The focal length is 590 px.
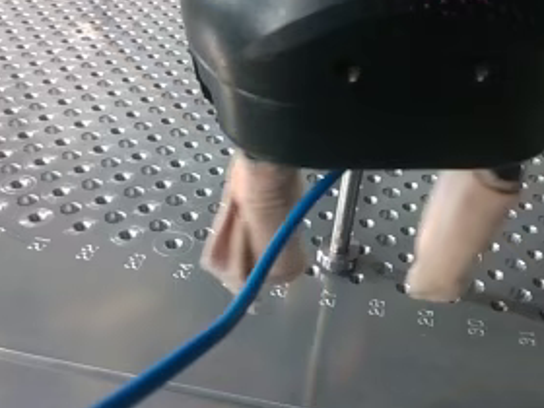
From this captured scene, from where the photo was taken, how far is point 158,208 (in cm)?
27.6

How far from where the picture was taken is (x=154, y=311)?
0.22 metres

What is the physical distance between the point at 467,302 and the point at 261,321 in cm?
8.6

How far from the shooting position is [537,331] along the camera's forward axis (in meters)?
0.23

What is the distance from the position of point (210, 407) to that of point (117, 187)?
0.429ft

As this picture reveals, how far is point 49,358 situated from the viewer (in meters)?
0.20

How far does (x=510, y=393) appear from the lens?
0.658ft

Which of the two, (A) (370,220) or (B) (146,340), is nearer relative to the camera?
(B) (146,340)

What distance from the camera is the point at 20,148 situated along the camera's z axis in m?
0.31

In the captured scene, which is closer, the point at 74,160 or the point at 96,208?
the point at 96,208

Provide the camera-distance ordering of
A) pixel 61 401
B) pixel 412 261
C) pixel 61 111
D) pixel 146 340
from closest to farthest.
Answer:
pixel 61 401, pixel 146 340, pixel 412 261, pixel 61 111

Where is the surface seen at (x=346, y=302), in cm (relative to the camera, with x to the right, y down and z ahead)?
(3.0, 3.9, 23.3)

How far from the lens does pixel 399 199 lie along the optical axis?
295 mm

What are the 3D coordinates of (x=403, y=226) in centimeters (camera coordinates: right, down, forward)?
(6.2, 1.1, 27.6)

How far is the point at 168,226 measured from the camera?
267mm

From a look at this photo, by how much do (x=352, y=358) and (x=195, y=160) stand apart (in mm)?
146

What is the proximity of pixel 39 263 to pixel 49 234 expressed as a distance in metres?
0.02

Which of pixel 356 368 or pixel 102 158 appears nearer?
pixel 356 368

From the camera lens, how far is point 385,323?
0.23 m

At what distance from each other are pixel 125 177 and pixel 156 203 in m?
0.03

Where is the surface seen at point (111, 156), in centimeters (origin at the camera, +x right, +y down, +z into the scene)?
(-8.0, -2.4, 30.9)

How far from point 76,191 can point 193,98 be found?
0.364 feet

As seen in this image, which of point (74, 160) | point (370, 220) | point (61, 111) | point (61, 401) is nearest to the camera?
point (61, 401)
